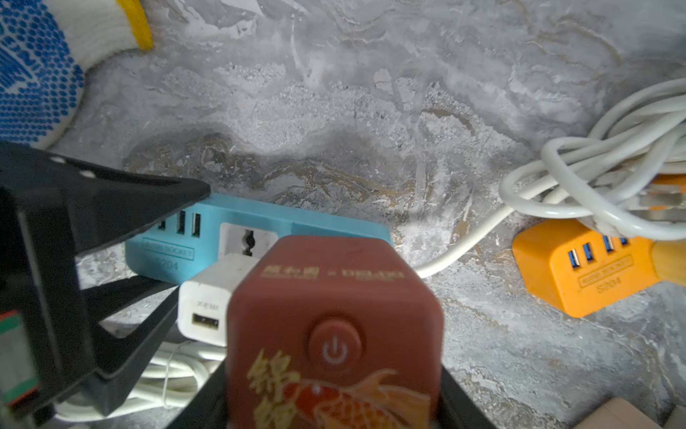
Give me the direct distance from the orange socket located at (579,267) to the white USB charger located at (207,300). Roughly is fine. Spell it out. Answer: Twenty-two centimetres.
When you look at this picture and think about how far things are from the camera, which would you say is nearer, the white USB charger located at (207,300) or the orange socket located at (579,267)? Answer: The white USB charger.
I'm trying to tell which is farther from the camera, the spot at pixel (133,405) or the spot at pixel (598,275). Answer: The spot at pixel (133,405).
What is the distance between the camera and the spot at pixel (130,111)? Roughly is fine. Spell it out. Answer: Seventeen centimetres.
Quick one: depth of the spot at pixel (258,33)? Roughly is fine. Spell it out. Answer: Sixteen centimetres.
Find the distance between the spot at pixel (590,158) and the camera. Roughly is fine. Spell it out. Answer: Fifteen centimetres.
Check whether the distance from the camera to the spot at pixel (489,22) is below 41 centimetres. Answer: Yes.
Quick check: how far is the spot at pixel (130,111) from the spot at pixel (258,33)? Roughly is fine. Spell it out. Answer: Ten centimetres.
